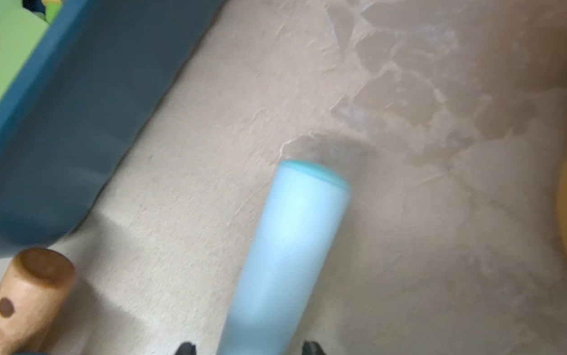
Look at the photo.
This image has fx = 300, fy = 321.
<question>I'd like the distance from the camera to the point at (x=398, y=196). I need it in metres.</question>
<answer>0.123 metres.</answer>
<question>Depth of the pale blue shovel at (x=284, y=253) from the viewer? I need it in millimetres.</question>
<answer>99 millimetres.</answer>
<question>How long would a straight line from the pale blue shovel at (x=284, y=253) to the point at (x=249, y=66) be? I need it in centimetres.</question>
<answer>8.3 centimetres.</answer>
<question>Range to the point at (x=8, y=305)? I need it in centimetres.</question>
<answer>9.7 centimetres.</answer>
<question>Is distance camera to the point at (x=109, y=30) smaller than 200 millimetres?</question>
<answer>Yes.</answer>
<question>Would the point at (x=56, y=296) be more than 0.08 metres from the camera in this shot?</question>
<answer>Yes.</answer>
